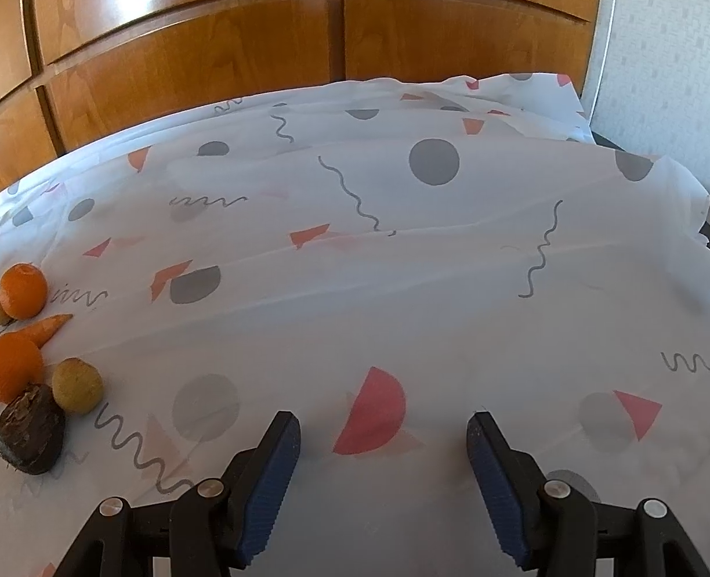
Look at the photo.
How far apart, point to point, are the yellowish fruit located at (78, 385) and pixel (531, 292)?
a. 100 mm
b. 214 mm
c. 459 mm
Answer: b
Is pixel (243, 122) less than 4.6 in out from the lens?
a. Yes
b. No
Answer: b
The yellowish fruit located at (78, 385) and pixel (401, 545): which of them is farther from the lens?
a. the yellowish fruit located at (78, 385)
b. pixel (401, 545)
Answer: a
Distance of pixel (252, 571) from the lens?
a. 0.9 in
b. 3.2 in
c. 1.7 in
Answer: b
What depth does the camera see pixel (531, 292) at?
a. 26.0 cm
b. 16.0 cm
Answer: b
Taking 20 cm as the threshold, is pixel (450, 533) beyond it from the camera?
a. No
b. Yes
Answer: a
